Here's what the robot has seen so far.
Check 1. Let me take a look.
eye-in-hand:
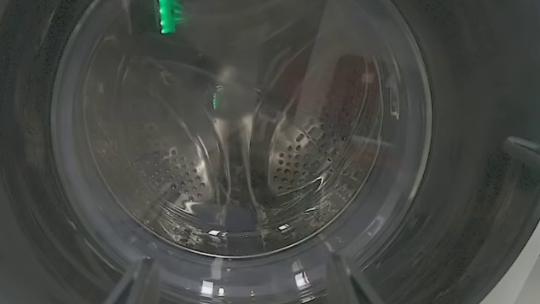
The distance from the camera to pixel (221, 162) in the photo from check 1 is 38 cm.
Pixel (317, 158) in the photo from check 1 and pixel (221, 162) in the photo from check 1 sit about 9 cm from each other.
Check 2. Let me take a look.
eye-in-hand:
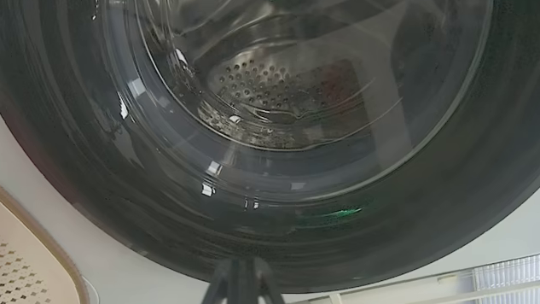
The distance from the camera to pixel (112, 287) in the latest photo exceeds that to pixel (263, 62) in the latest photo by 9 cm.
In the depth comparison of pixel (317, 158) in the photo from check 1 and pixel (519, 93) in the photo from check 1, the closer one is pixel (519, 93) in the photo from check 1.
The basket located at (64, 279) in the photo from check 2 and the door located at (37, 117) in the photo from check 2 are 22 cm apart.
